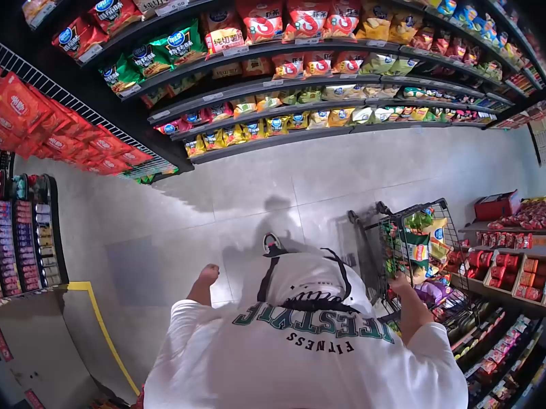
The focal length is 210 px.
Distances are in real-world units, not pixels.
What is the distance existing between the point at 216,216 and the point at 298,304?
1.23 metres

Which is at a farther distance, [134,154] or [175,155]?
[175,155]

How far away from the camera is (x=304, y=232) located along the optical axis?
1457mm

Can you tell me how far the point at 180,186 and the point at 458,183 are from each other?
277.2cm

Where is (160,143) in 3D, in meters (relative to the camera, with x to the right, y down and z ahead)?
(-0.630, -0.351, 1.024)

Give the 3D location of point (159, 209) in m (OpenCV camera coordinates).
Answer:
(-0.906, 0.031, 1.509)

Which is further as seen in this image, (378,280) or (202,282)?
(378,280)

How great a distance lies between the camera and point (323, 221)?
4.812ft

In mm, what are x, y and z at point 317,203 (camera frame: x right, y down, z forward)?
(317, -6, 1475)

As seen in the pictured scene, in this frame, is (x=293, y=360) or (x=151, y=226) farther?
(x=151, y=226)

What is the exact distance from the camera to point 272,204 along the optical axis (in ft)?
4.77

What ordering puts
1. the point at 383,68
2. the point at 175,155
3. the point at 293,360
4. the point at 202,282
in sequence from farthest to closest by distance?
the point at 175,155 → the point at 383,68 → the point at 202,282 → the point at 293,360

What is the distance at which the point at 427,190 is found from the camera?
1.51 meters

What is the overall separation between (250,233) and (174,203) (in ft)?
2.08

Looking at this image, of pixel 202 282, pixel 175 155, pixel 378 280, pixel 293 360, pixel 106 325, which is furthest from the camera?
pixel 106 325

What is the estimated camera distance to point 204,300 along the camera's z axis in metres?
0.55

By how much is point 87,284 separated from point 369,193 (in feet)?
9.74

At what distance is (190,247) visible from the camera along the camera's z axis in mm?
1492

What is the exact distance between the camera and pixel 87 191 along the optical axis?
54.50 inches

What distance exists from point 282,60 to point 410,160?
4.681ft

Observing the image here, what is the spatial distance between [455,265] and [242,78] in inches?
81.41

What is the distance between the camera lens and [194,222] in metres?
1.49

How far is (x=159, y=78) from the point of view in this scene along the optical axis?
61.4cm
